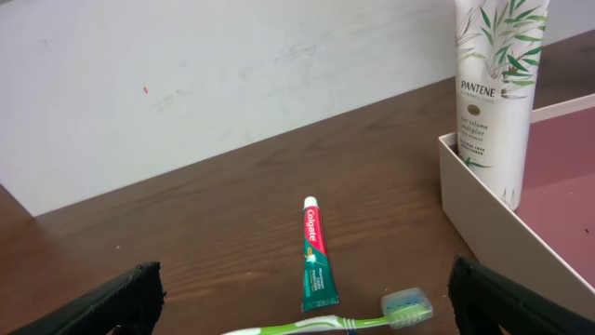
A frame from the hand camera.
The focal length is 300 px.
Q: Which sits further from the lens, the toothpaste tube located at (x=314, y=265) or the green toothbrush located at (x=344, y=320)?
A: The toothpaste tube is further away.
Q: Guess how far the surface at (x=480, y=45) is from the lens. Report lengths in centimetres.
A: The surface at (x=480, y=45) sits about 21.1cm away.
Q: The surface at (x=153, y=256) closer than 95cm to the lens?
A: yes
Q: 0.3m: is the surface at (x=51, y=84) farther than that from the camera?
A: yes
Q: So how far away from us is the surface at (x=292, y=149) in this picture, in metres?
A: The depth is 0.553m.
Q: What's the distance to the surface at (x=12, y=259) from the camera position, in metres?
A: Roughly 0.514m.
